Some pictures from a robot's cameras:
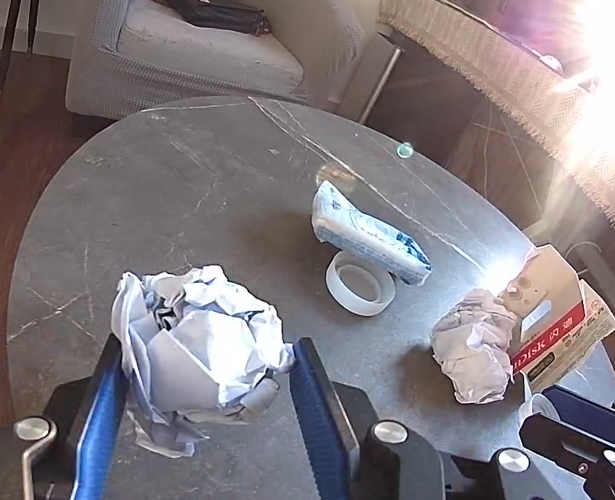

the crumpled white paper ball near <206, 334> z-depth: 103 mm
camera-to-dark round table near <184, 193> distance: 238 mm
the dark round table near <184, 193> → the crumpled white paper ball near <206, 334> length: 152 mm
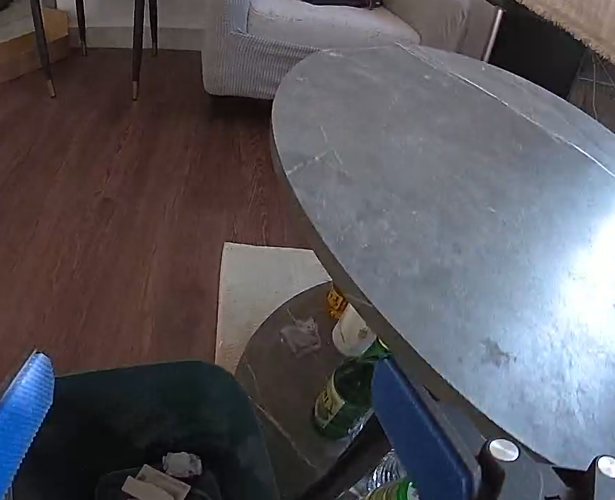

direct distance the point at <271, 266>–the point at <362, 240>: 680 mm
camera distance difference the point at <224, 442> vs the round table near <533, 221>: 224 mm
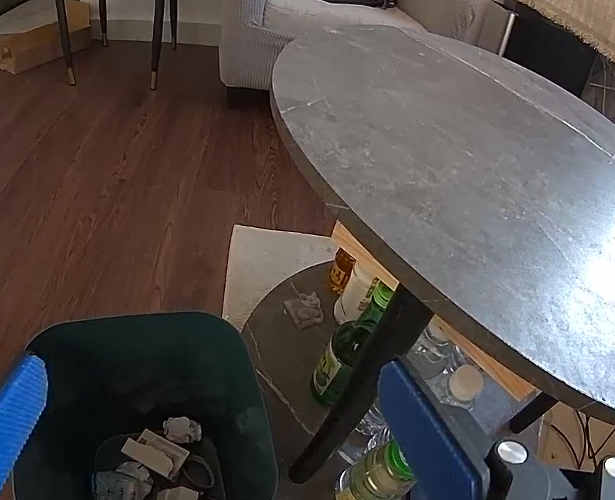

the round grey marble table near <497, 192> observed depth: 238 mm
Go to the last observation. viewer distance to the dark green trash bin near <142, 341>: 423 mm
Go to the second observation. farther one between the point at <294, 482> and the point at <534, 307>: the point at <294, 482>
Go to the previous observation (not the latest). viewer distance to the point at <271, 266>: 871 mm
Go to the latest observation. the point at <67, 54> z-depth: 1174 mm
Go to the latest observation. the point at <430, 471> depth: 86 mm
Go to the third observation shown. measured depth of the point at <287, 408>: 524 mm
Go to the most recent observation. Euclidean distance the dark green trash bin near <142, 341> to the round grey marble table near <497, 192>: 360 mm
